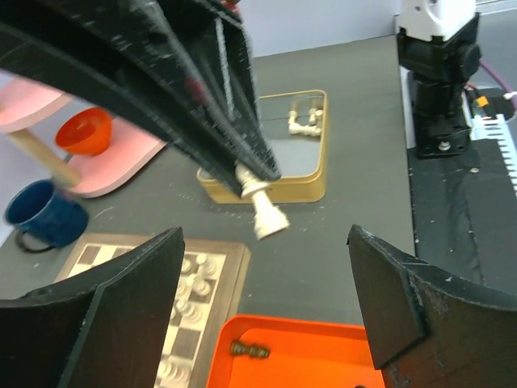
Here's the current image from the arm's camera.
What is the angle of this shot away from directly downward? Approx. 41 deg
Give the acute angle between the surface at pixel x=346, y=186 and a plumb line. Approx. 90 deg
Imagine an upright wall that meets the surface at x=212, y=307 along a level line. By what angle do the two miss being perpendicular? Approx. 2 deg
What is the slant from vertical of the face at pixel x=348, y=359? Approx. 86 deg
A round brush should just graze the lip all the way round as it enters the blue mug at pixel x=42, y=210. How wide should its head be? Approx. 3 inches
